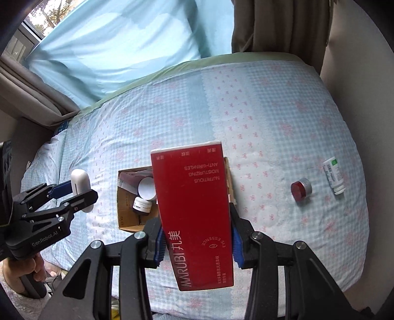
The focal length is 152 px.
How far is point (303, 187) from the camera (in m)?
0.31
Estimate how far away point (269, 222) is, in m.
0.36
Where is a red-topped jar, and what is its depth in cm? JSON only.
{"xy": [301, 190], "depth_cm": 31.3}
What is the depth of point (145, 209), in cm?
41.4
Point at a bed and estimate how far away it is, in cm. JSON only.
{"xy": [284, 110], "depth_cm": 41.6}
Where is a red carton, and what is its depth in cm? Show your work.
Location: (195, 217)
Opposite edges: (161, 222), (230, 212)
Size in pixels = sqrt((230 - 161)**2 + (222 - 212)**2) = 70 px
True size ~ 4.0 cm
Distance = focal length * true size / size in pixels = 152 * 4.0 / 70 = 8.7 cm
